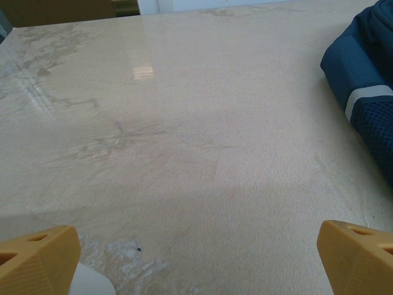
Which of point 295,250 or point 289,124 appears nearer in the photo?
point 295,250

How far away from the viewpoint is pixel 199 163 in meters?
0.196

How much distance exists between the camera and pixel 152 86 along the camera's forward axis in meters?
0.261

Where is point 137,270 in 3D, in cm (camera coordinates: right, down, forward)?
(-3.5, 7.6, 14.9)

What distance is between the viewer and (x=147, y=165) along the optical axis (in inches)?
7.80

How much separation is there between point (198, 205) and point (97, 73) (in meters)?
0.206

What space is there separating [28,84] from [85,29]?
5.30 inches

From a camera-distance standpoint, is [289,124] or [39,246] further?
[289,124]

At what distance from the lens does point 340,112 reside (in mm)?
219

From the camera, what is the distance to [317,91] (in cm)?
23.9

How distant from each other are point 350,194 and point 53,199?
22.1 centimetres

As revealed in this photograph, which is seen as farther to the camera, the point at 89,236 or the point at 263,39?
the point at 263,39

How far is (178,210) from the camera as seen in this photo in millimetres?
172

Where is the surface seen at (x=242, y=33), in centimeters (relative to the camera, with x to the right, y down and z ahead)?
(6.4, -15.2, 31.9)

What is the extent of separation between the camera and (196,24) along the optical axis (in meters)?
0.343

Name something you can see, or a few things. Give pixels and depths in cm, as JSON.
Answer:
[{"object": "bag", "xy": [368, 92], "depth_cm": 17.7}]

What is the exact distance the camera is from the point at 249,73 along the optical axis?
26.6cm

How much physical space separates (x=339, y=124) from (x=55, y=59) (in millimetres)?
340
